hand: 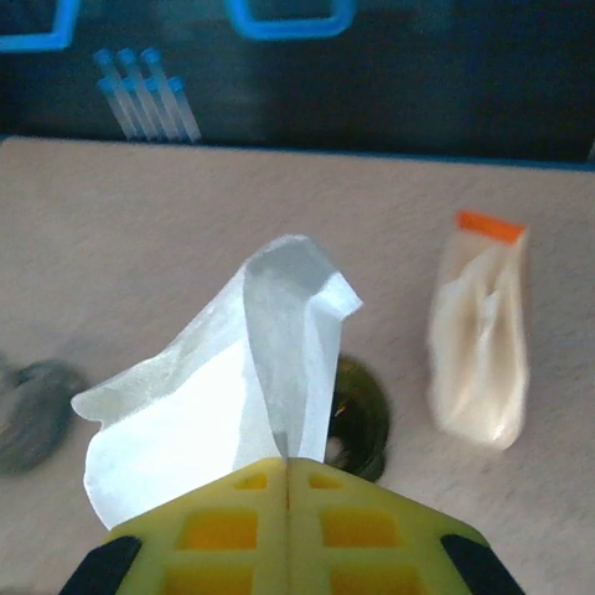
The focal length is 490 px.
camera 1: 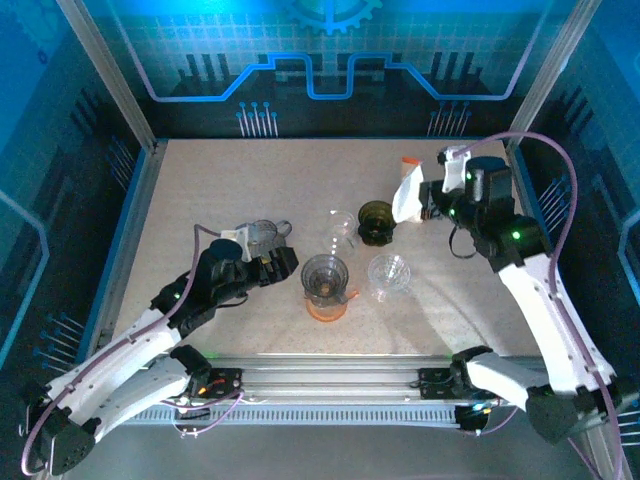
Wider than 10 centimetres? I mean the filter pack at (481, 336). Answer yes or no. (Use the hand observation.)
No.

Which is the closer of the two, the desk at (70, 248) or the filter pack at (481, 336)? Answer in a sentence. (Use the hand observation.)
The filter pack sits closer.

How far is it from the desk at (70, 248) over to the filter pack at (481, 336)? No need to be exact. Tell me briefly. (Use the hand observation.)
Around 51 centimetres.

